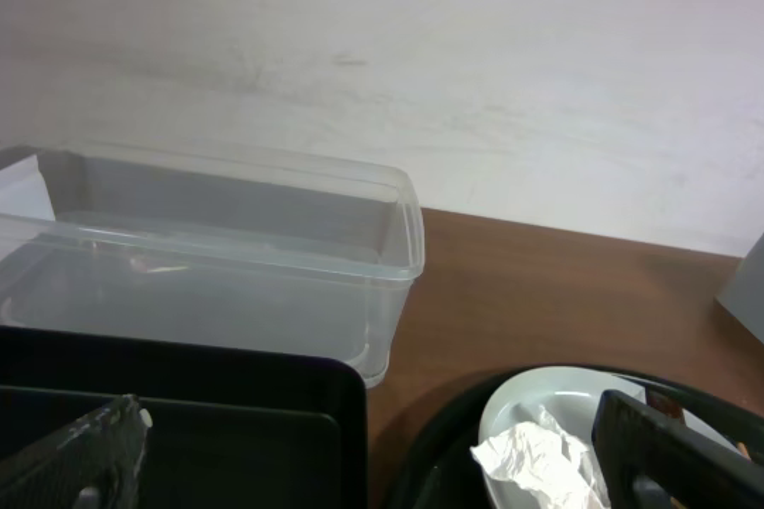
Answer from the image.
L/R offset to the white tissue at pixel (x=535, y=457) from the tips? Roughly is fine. 4in to the right.
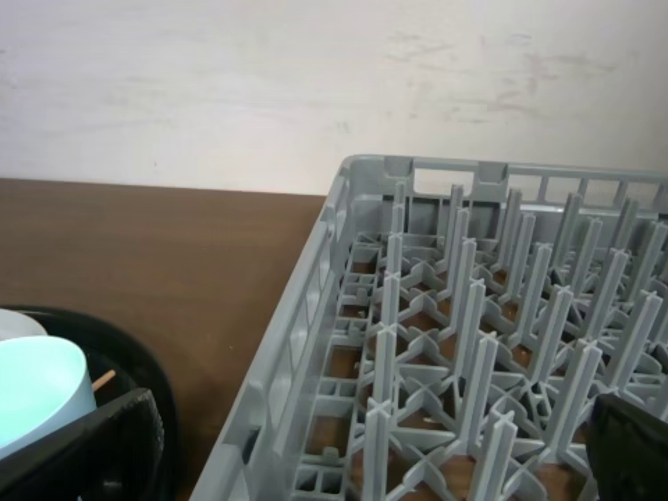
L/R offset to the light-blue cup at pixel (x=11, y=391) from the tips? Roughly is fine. 7in to the left.
